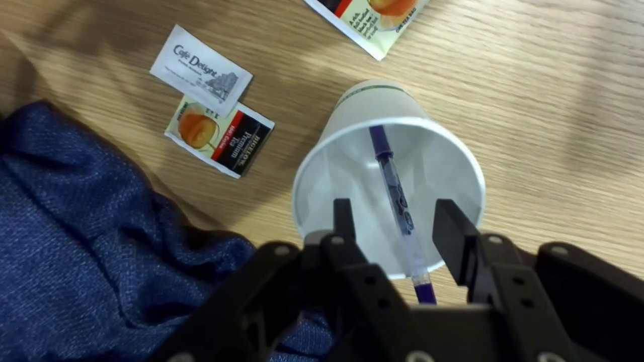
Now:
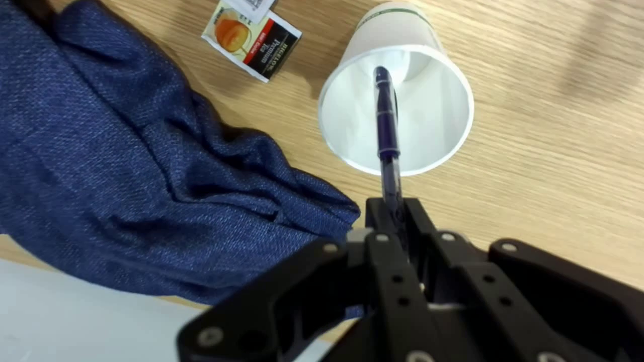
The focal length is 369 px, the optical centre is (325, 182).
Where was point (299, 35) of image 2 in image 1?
[271, 126]
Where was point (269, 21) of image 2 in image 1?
[239, 113]
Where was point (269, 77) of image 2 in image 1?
[241, 173]
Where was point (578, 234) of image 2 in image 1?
hidden
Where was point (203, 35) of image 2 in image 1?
[166, 132]
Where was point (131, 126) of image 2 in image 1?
[79, 239]
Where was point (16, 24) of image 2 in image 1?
out of view
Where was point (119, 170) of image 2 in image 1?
[60, 294]
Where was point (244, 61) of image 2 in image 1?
[212, 157]
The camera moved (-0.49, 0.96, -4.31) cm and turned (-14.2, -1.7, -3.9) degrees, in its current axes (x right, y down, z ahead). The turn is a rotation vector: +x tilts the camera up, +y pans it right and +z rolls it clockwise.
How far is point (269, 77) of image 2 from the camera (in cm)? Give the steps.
Same point in image 1: (241, 173)
Lens distortion: small
Corrected for the turn = (241, 173) rotated by (14.2, 1.7, 3.9) degrees = (253, 74)
Disparity in x = 253 - 269 = -16 px
Pixels from centre = 253 - 325 = -72 px
Depth = (focal length * move right - pixels from centre * move ahead) / disparity = (369 * (-0.49) - (-72) * (-4.31)) / (-16) = (-180.81 - 310.32) / (-16) = -491.13 / (-16) = 30.7 cm
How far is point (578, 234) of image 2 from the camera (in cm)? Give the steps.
Same point in image 1: hidden, so can't triangulate
Estimated depth ~ 40.1 cm
